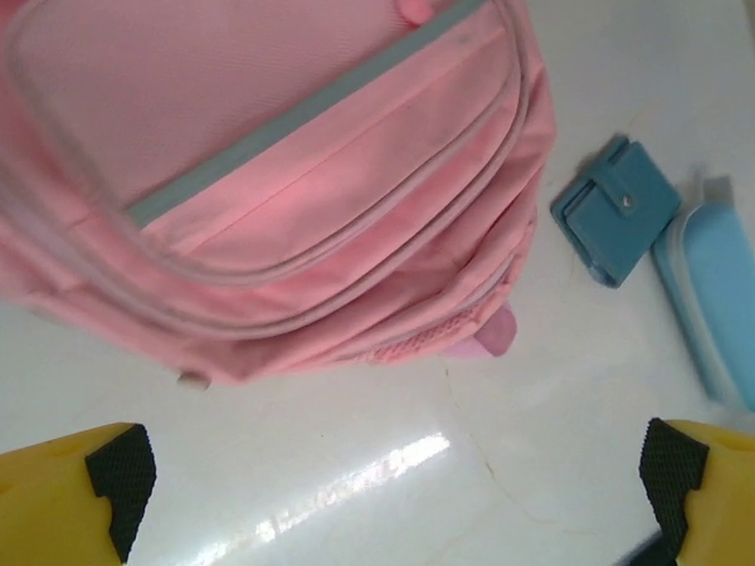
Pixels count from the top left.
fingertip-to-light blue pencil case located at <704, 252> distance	15.0 in
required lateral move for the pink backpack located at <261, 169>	left
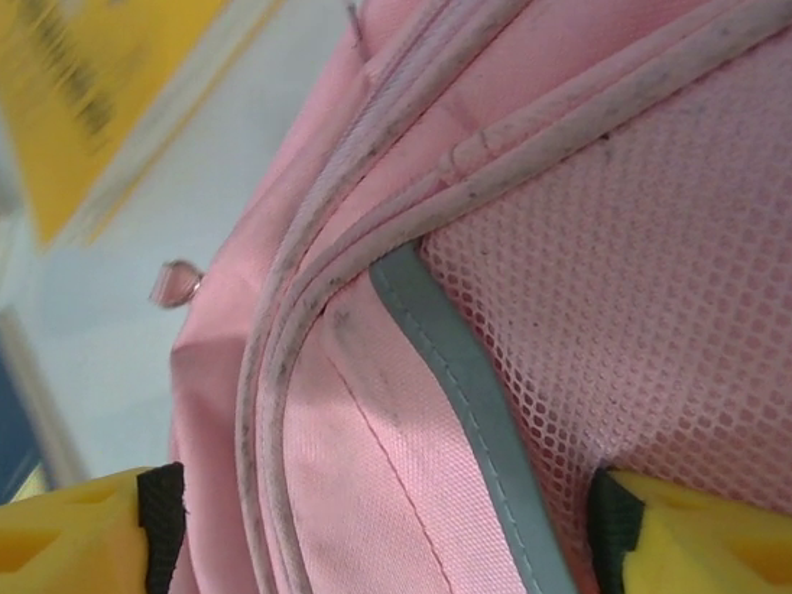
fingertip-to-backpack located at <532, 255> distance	1.8 in
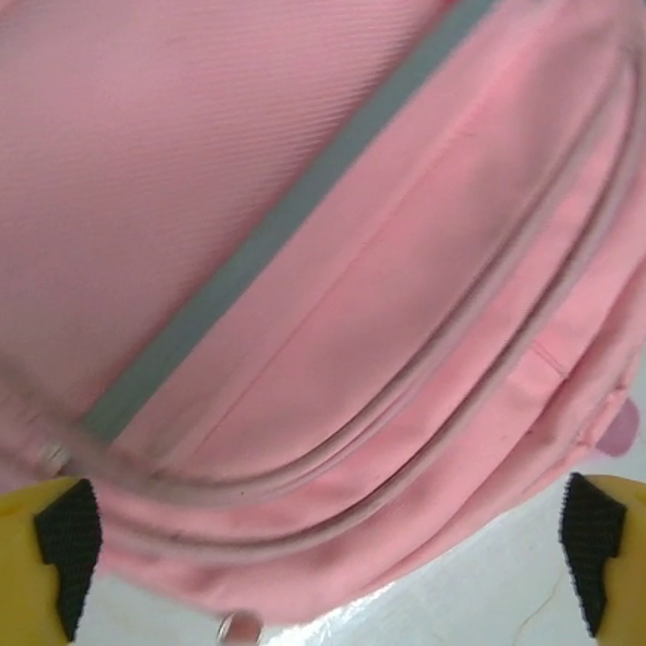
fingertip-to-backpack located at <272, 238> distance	3.3 in
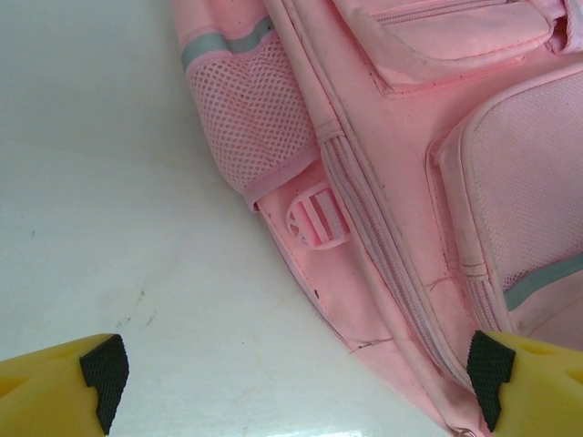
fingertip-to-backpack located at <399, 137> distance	5.0 in
